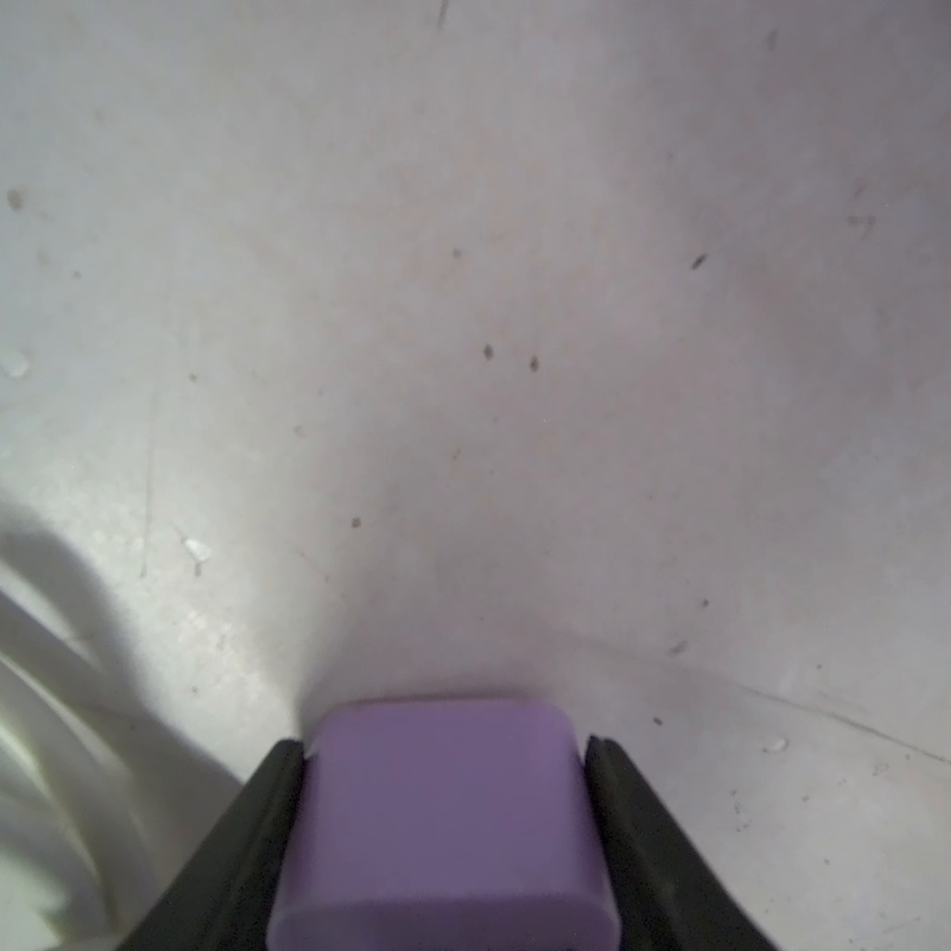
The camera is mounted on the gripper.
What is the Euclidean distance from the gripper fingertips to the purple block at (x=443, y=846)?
0.021 m.
